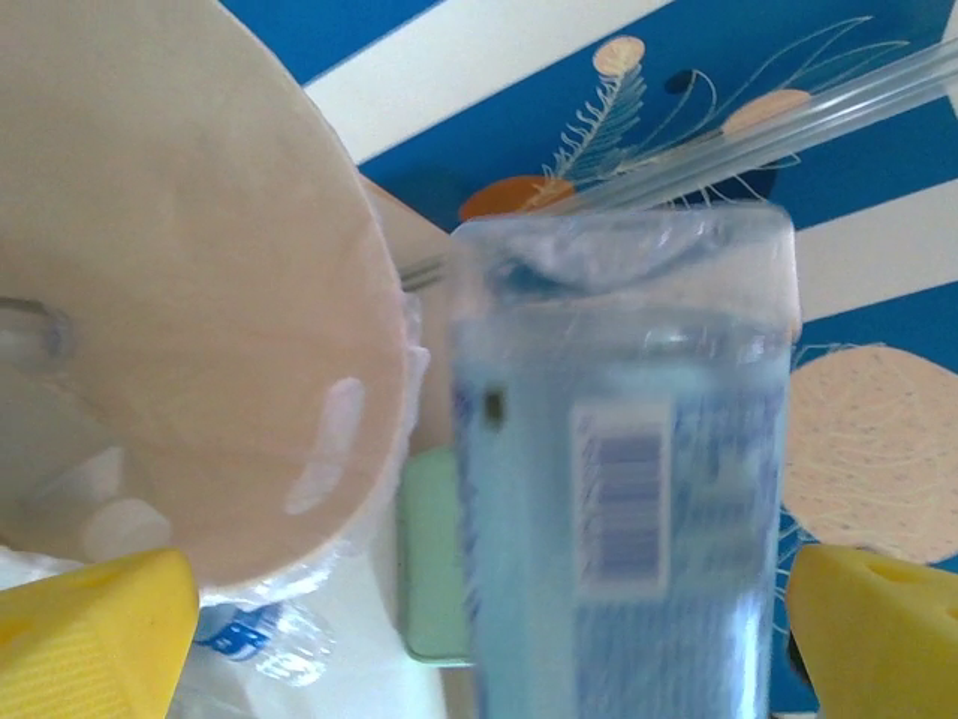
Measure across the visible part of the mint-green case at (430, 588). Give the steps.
Actual span ≈ 25.1 cm
Edge pixels: (422, 454), (436, 665)
Apparent span = √((436 - 422)² + (665 - 454)²) = 211 px
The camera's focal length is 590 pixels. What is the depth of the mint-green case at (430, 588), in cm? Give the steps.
Distance = focal length × actual span / apparent span = 590 × 25.1 / 211 = 70.2 cm
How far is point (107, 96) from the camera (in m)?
0.298
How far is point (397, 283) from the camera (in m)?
0.341
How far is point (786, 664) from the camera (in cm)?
64.1
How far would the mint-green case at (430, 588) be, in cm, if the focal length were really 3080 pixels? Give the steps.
Distance = focal length × actual span / apparent span = 3080 × 25.1 / 211 = 366.4 cm
